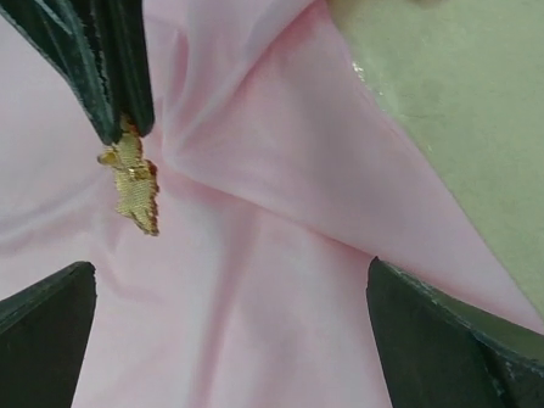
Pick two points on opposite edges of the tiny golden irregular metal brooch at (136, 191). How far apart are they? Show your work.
True size ≈ 3.4 cm
Opposite edges: (119, 142), (153, 236)
Size in pixels = sqrt((153 - 119)^2 + (236 - 142)^2) = 100 px
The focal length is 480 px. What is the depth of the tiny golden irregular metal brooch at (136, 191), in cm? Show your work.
Distance from the camera = focal length * true size / size in pixels = 480 * 3.4 / 100 = 16.3 cm
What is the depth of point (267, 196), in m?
0.28
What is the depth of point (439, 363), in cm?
9.6
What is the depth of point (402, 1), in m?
0.30
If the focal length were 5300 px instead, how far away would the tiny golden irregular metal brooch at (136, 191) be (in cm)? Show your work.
Distance from the camera = focal length * true size / size in pixels = 5300 * 3.4 / 100 = 180.2 cm
